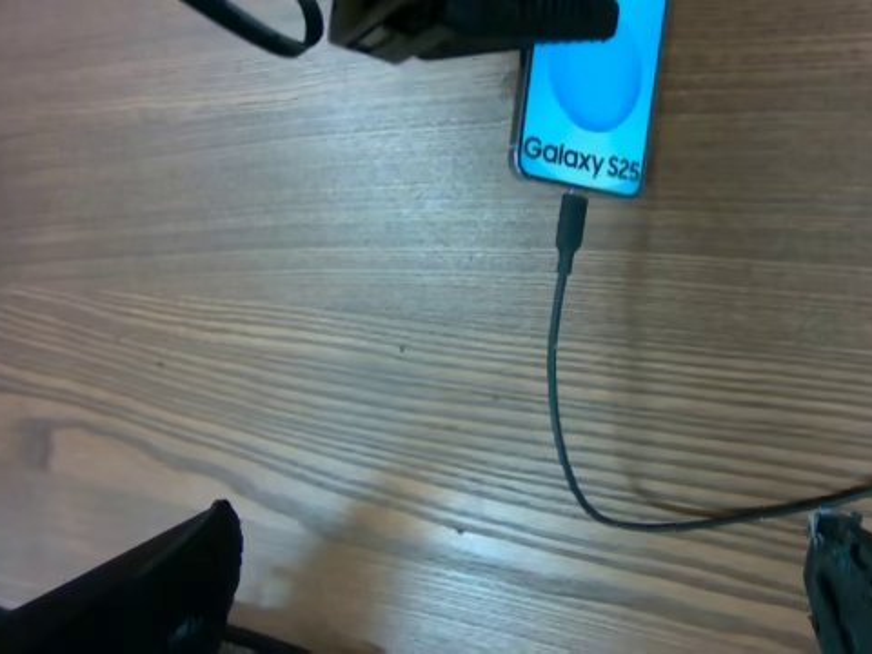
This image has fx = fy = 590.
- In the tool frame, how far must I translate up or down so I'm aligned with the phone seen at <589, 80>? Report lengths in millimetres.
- 61 millimetres up
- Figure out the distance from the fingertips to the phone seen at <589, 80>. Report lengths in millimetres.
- 220 millimetres
